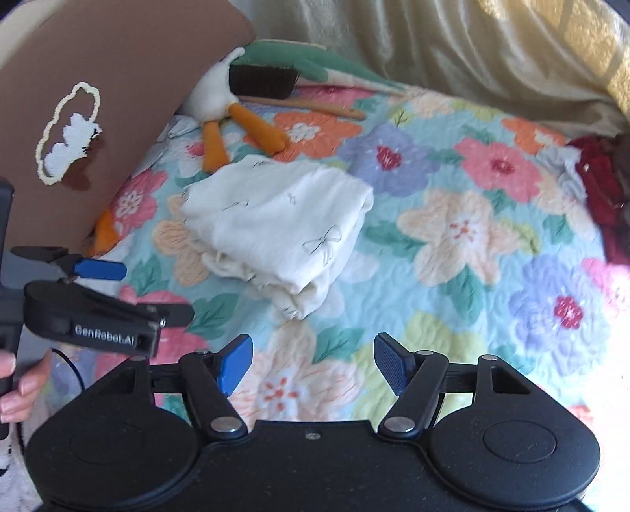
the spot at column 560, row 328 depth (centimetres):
24.2
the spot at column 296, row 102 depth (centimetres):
49.7
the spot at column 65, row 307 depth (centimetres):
11.1
